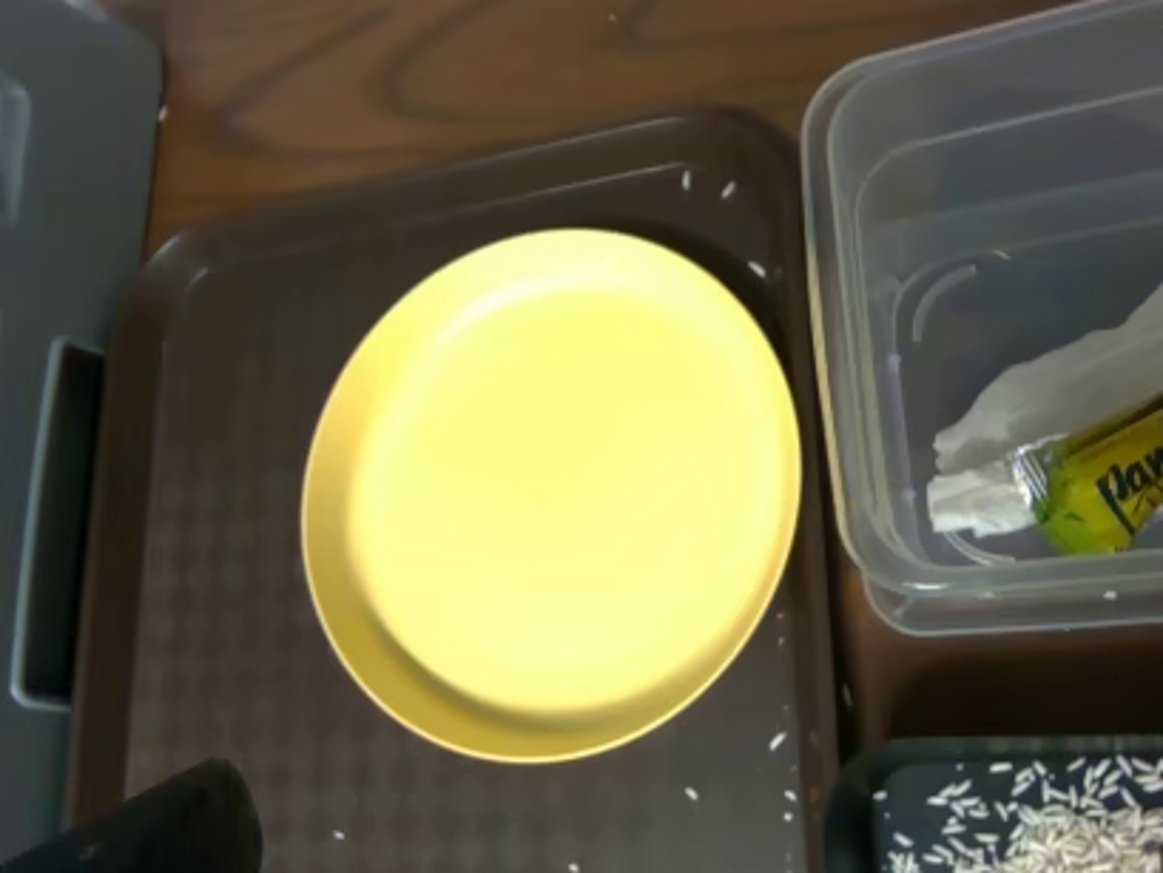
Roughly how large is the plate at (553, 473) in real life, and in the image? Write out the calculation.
Actual span ≈ 18.5 cm
Edges: (429, 738), (671, 255)
Span in the image = sqrt((671 - 429)^2 + (738 - 255)^2) = 540 px
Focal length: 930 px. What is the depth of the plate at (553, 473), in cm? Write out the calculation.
Distance = focal length * actual span / span in the image = 930 * 18.5 / 540 = 31.9 cm
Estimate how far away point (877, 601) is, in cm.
29.2
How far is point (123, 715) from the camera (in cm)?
36.7
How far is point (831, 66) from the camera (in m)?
0.339
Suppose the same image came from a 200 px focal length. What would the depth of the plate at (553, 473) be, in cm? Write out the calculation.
Distance = focal length * actual span / span in the image = 200 * 18.5 / 540 = 6.9 cm
